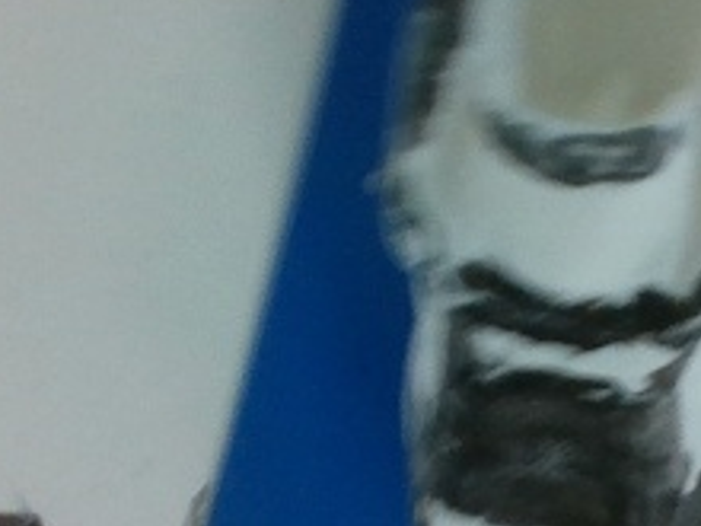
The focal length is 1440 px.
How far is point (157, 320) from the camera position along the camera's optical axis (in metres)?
0.281

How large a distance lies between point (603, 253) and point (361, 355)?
3.52 inches

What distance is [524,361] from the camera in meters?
0.192

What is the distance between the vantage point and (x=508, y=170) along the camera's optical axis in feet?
0.594

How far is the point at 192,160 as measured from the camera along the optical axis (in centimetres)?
26.4

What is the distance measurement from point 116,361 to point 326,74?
7.9cm

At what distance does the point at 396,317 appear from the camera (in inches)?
10.11

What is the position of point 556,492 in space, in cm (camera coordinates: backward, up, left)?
(-19.7, -3.2, -2.8)

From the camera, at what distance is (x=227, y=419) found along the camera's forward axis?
0.283 metres

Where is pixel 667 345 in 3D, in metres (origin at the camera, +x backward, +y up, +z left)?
(-0.187, -0.011, -0.042)

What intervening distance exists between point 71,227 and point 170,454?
0.050 metres

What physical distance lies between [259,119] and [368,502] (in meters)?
0.076

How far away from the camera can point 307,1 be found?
243 millimetres

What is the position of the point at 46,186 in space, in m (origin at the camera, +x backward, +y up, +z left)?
(-0.275, 0.014, 0.057)

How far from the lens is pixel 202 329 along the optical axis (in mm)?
279

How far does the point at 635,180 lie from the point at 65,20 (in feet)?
0.408

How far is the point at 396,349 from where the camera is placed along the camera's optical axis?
0.260 meters
